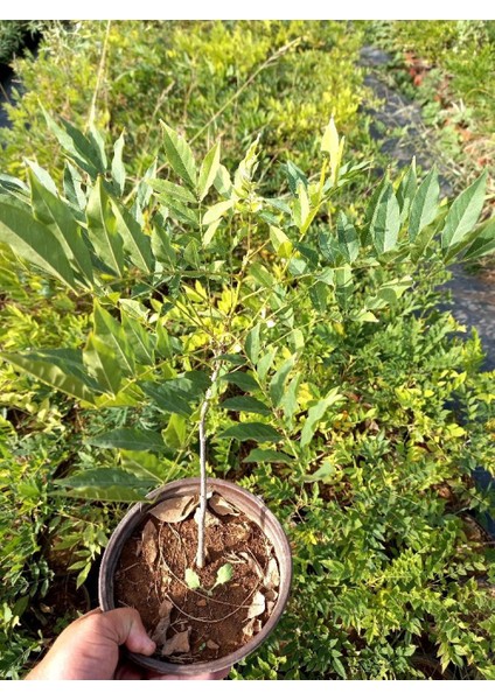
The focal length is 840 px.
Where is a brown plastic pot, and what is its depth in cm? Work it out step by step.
Pixel: (252, 513)
Opposite edges: (129, 656), (252, 495)
Span in pixels = √((252 - 129)² + (656 - 495)²) = 203 px
True span ≈ 16.9 cm
Distance = focal length × true span / span in pixels = 840 × 16.9 / 203 = 69.9 cm
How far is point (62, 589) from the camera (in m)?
0.859
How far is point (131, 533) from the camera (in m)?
0.715
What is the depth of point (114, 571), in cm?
70.0
